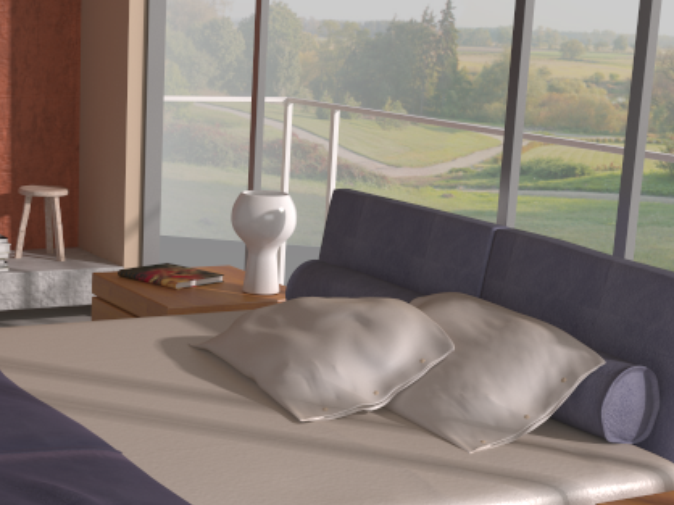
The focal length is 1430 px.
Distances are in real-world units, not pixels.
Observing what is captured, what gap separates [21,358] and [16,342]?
7.4 inches

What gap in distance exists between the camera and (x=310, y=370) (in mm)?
3518

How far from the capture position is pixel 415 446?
322 cm

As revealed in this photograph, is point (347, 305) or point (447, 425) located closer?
point (447, 425)

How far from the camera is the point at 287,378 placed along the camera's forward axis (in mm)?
3521

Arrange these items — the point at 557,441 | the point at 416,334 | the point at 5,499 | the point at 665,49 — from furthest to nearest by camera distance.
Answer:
1. the point at 665,49
2. the point at 416,334
3. the point at 557,441
4. the point at 5,499

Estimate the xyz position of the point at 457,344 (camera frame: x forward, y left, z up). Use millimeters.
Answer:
(3544, -296, -228)

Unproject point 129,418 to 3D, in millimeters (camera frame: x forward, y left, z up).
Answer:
(3303, 484, -387)

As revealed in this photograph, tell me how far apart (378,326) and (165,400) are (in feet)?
1.85

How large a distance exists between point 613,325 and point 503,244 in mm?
488

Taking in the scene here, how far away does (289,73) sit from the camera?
931 inches

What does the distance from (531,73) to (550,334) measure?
2010 cm

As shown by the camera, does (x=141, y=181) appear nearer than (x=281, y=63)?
Yes

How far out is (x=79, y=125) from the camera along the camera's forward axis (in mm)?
7251

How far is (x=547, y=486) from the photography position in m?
3.01

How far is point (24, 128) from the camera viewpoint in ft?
23.3

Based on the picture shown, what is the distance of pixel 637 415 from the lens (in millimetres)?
3333

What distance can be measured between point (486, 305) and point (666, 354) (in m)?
0.52

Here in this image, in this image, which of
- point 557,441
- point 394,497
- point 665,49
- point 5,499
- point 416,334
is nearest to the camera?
point 5,499

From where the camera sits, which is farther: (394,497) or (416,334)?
(416,334)

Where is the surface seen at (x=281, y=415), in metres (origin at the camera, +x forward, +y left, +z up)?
(3.41, 0.13, -0.39)

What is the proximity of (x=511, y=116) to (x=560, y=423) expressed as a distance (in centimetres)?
134

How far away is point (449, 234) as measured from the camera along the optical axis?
4.13 metres
